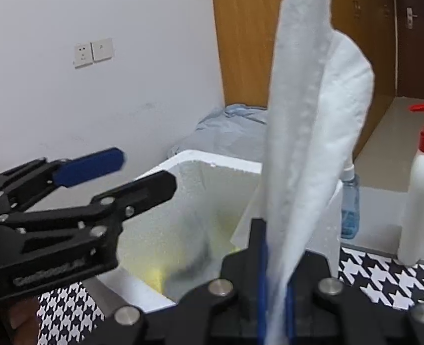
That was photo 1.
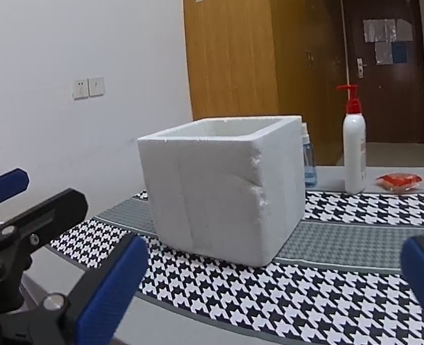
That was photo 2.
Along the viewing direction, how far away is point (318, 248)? about 37.5 cm
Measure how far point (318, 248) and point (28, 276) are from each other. about 42.7 cm
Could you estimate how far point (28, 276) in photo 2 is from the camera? about 38.5 cm
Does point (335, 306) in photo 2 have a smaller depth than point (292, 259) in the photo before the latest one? no
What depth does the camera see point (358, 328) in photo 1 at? about 5.8 cm
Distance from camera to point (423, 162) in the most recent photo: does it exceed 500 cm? no
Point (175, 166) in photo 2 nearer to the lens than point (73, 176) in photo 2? yes
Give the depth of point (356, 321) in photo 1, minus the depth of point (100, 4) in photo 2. -118.3 cm
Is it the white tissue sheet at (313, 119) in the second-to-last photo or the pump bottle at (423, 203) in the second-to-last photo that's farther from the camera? the pump bottle
